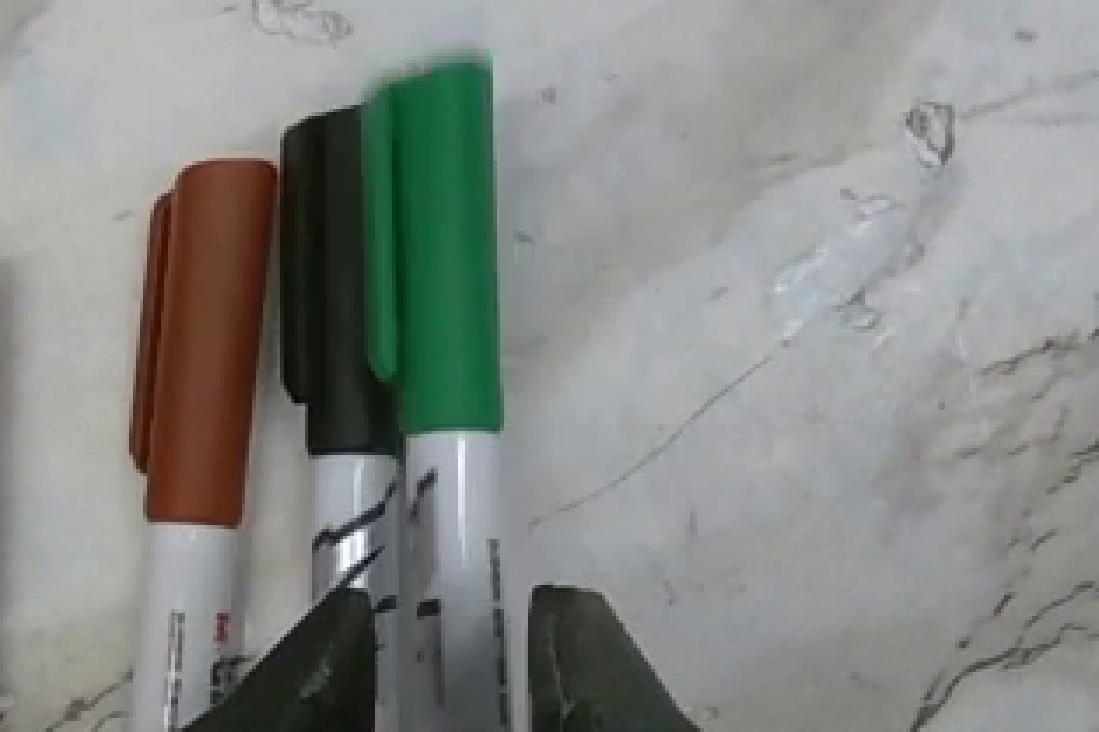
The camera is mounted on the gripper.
Which horizontal direction in the camera image points from the green cap at pixel x=425, y=117 toward the pen at pixel x=211, y=218: left or right? -> Left
To list the green cap at pixel x=425, y=117 after the pen at pixel x=211, y=218 when naming things across the image from one edge to the other, which edge, right or left, do you begin at? -> Left
